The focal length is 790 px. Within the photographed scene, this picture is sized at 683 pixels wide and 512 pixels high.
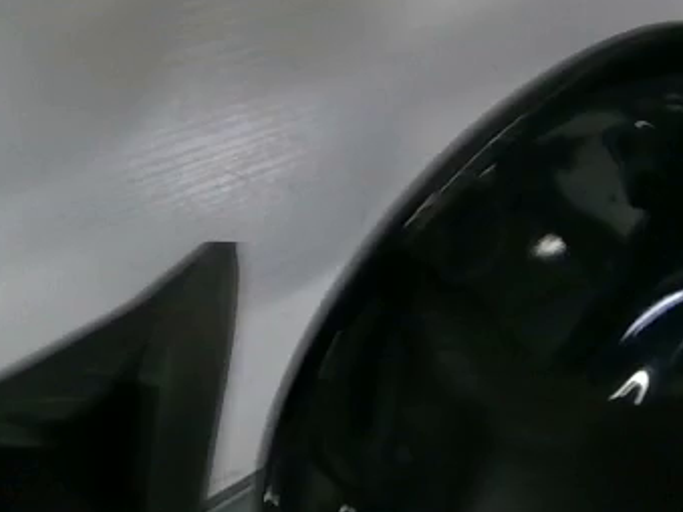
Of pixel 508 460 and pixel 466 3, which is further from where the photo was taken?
pixel 466 3

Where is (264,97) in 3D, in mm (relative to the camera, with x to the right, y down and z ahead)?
(-31, -64, 314)

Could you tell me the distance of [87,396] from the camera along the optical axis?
0.080 m

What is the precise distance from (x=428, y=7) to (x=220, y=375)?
0.248 m

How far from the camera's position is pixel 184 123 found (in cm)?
29.9

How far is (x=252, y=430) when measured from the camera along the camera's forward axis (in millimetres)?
382

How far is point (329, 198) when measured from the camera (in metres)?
0.354

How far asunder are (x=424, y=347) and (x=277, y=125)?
0.237m

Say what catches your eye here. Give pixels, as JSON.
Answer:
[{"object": "plate", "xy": [547, 291]}]

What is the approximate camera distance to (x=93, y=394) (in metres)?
0.080

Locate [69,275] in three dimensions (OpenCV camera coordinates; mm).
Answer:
(-101, 7, 296)

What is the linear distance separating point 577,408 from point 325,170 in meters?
0.276

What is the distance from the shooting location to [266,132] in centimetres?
32.1

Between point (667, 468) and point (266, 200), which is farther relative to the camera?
point (266, 200)

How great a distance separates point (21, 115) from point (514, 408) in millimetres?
232

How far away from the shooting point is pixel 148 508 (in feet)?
0.302

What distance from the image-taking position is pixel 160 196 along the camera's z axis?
0.305m

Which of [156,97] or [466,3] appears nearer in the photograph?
[156,97]
